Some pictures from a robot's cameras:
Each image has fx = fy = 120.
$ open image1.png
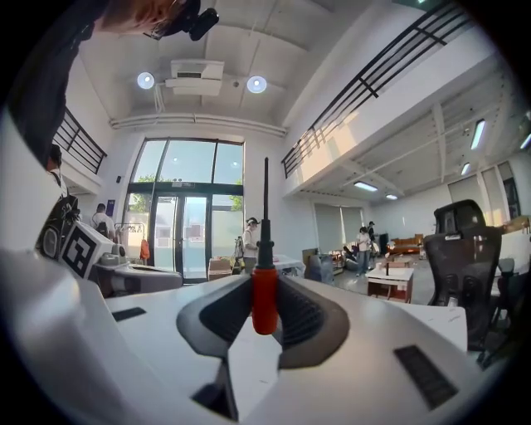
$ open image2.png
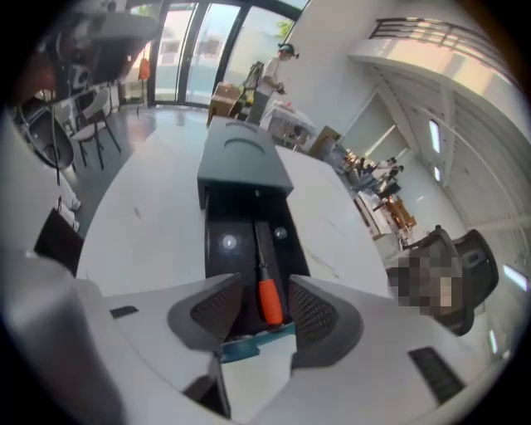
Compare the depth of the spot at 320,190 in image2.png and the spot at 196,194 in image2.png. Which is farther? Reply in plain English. Of the spot at 320,190 in image2.png and the spot at 196,194 in image2.png, the one sitting further away is the spot at 320,190 in image2.png.
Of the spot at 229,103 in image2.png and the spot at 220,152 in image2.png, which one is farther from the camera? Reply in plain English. Comparing the spot at 229,103 in image2.png and the spot at 220,152 in image2.png, the more distant object is the spot at 229,103 in image2.png.
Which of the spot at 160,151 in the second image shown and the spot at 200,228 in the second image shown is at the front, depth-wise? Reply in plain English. In the comparison between the spot at 160,151 in the second image shown and the spot at 200,228 in the second image shown, the closer to the camera is the spot at 200,228 in the second image shown.
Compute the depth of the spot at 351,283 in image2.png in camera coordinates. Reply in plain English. Along the camera's viewing axis, the spot at 351,283 in image2.png is 0.24 metres out.
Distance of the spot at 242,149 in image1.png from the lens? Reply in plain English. The camera depth at the spot at 242,149 in image1.png is 4.12 metres.
